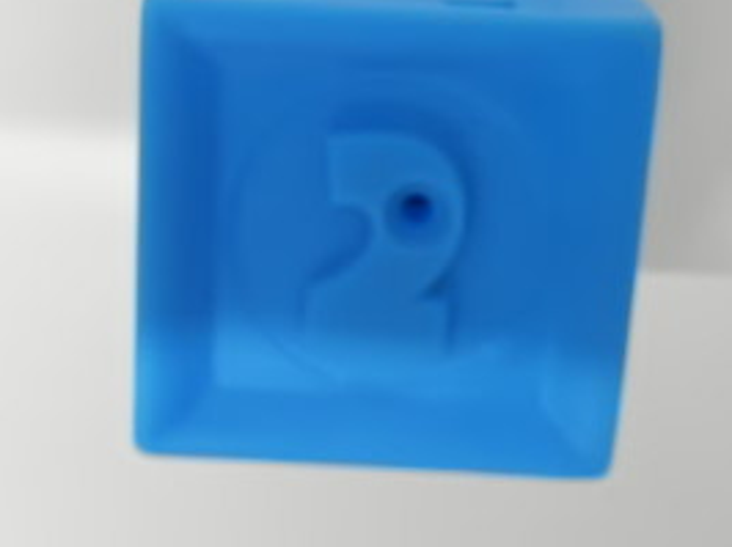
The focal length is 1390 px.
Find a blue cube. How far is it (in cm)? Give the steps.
Location: (400, 103)
Edge pixels: (142, 172), (642, 202)
Apparent span = sqrt((642 - 142)^2 + (202 - 172)^2) = 501 px
True span: about 5.3 cm
Distance = focal length * true span / apparent span = 1390 * 5.3 / 501 = 14.7 cm
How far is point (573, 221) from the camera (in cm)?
14.9
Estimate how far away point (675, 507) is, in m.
0.213
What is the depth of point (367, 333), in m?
0.152
